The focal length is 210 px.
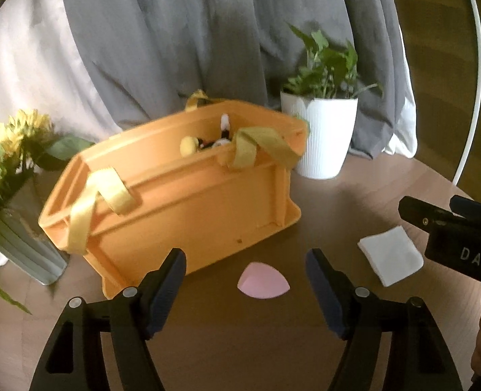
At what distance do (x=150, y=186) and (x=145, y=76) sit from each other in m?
0.24

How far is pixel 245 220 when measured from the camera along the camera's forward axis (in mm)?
246

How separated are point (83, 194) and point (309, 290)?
239 millimetres

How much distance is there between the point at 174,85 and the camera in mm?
322

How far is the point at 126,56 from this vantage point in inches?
9.37

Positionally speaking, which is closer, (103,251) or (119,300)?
(119,300)

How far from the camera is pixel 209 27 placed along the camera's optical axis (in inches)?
11.00

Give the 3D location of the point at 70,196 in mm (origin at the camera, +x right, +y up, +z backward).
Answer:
(-195, 0, -176)

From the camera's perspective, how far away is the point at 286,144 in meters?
0.17

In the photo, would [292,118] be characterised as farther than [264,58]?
No

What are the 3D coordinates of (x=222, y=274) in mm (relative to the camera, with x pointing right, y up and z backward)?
(-21, -93, -232)

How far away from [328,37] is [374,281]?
42.3 cm

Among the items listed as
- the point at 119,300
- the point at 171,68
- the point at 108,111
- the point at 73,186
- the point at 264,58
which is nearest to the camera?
the point at 119,300

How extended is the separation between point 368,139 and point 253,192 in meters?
0.35

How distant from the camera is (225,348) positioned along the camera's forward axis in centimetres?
16.0

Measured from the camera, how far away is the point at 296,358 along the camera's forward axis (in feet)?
0.47

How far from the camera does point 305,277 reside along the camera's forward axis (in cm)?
21.4

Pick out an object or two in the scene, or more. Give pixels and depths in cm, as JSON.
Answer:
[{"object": "table", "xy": [366, 198], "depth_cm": 30.7}, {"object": "grey curtain", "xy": [168, 36], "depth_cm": 25.3}, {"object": "orange basket", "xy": [188, 205], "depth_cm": 19.3}]
